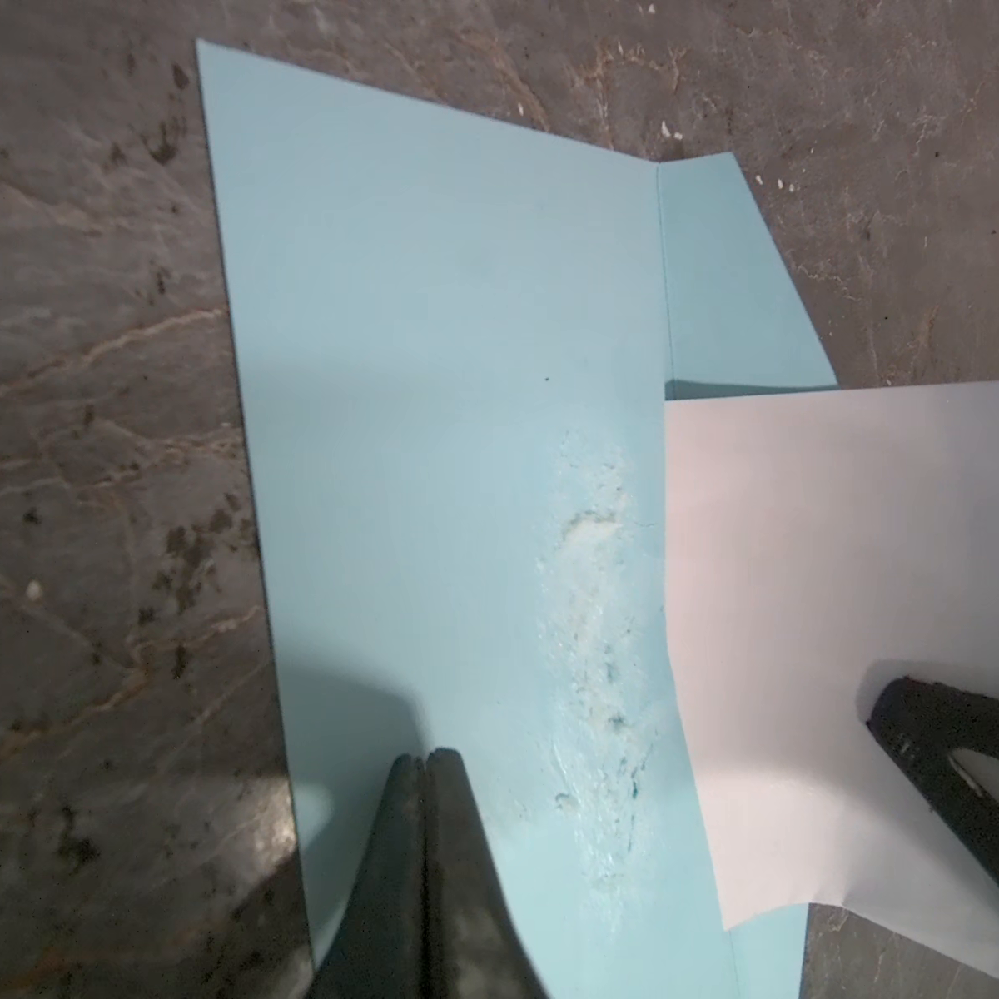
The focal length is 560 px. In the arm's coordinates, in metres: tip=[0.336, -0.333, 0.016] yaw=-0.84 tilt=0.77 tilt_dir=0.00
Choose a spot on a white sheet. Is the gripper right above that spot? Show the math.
White sheet: at (847, 504)
Spot straight below the gripper: (409, 785)
Gap right in the image ≈ 0.104 m
Gap up in the image ≈ 0.046 m
Image right, in the arm's axes = (cos(yaw), sin(yaw)) = (cos(-0.84), sin(-0.84)) = (0.667, -0.745)
Image up, in the arm's axes = (-sin(yaw), cos(yaw)) = (0.745, 0.667)
Move = gap right × image right + gap up × image up = 0.104 × (0.667, -0.745) + 0.046 × (0.745, 0.667) = (0.104, -0.047) m
New position = tip + move = (0.336, -0.333) + (0.104, -0.047) = (0.440, -0.380) m
Length of the move = √(0.104² + (-0.047)²) = 0.114 m
Lined up (within 0.02 m)? 0.114 ≥ 0.02, so no
